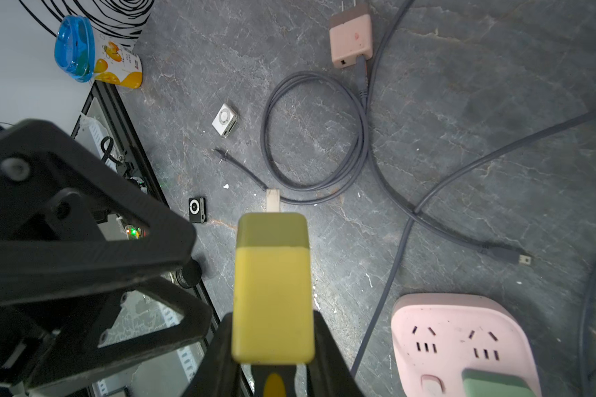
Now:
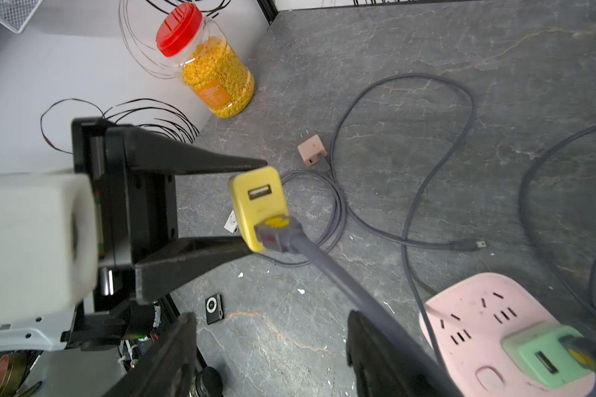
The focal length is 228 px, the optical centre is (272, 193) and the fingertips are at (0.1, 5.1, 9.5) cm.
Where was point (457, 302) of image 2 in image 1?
[443, 321]
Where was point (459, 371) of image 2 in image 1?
[407, 369]
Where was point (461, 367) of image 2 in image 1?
[411, 367]
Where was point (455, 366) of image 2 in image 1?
[406, 364]
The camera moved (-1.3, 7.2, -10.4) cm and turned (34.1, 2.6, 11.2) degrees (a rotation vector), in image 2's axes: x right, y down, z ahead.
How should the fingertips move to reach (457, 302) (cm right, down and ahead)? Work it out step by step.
In image 1: (443, 321)
Lens distortion: small
With the camera's turn undone = (443, 321) rotated by (-34.1, -2.6, -11.2) degrees = (603, 535)
Shift in y = 535 - 302 = 233 px
Pixels from centre = 535 - 193 = 342 px
Depth = (focal length × move down - pixels from centre × move ahead) / shift = (228 × 7.2 - 342 × (-10.4)) / 233 = (1641.6 - (-3556.8)) / 233 = 5198.4 / 233 = 22.3 cm
Right of the camera ≈ 18.2 cm
Down from the camera ≈ 9.9 cm
Offset = (right, down, depth) - fingertips = (18.2, 9.9, 22.3) - (0.1, 5.1, 9.5) = (18.1, 4.8, 12.8) cm
If I closed now, would that point be between the fingertips? no
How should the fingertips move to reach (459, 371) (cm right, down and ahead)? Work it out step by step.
In image 1: (407, 369)
Lens distortion: small
With the camera's turn undone = (407, 369) rotated by (-34.1, -2.6, -11.2) degrees = (642, 732)
Shift in y = 732 - 371 = 361 px
Pixels from centre = 732 - 193 = 539 px
Depth = (focal length × move down - pixels from centre × move ahead) / shift = (228 × 7.2 - 539 × (-10.4)) / 361 = (1641.6 - (-5605.6)) / 361 = 7247.2 / 361 = 20.1 cm
Right of the camera ≈ 16.5 cm
Down from the camera ≈ 14.6 cm
Offset = (right, down, depth) - fingertips = (16.5, 14.6, 20.1) - (0.1, 5.1, 9.5) = (16.4, 9.5, 10.6) cm
If I closed now, would that point be between the fingertips? no
